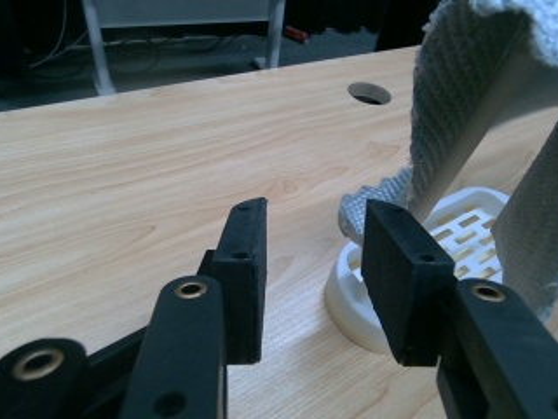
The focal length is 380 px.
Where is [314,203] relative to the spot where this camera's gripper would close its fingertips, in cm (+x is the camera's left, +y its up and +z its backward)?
(-1.7, 1.2, -17.0)

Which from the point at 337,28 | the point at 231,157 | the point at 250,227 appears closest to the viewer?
the point at 250,227

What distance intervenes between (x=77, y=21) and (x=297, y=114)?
1582mm

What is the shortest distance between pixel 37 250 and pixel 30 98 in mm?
1476

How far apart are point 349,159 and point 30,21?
168.4 cm

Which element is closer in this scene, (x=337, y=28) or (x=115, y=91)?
(x=115, y=91)

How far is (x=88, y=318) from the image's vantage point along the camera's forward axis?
0.656 feet

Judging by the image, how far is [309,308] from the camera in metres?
0.22

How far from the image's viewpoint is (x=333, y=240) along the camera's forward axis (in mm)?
261

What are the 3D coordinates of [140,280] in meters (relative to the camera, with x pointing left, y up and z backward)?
(0.081, -0.041, -0.220)

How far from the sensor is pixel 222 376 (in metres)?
0.05

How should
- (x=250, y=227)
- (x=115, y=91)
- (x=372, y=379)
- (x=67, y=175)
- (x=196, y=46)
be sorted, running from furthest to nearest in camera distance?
(x=196, y=46) > (x=115, y=91) > (x=67, y=175) > (x=372, y=379) > (x=250, y=227)

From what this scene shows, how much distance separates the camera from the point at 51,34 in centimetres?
152.0

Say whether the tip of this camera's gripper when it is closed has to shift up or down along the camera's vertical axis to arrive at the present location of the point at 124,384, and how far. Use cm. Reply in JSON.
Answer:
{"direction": "down", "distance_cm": 2.1}

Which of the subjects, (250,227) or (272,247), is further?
(272,247)

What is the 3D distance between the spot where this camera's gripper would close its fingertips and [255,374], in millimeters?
110

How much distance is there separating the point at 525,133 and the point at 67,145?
443mm

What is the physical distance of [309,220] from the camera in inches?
10.66

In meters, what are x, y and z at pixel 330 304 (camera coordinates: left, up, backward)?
(-0.029, -0.054, -0.217)

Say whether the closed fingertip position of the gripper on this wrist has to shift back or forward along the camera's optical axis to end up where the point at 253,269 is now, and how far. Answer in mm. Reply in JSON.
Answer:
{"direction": "back", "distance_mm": 39}

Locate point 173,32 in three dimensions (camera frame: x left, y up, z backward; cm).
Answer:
(50.6, 85.0, -181.1)

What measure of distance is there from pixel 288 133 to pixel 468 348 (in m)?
0.30

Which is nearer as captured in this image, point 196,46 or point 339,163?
point 339,163

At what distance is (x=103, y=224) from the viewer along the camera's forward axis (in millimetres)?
246

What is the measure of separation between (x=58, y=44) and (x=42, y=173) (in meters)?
1.59

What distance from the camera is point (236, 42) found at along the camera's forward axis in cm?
196.7

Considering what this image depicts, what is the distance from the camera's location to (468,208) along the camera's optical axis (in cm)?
27.8
